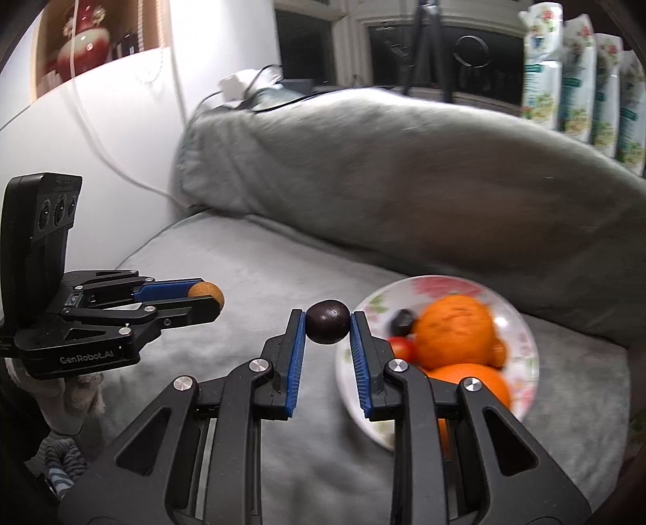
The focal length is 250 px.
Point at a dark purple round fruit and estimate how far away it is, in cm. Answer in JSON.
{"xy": [328, 322], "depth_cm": 11.4}
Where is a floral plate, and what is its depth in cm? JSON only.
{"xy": [521, 323], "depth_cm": 17.4}
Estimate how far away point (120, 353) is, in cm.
8.5
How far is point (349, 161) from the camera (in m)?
0.241
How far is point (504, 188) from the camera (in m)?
0.169
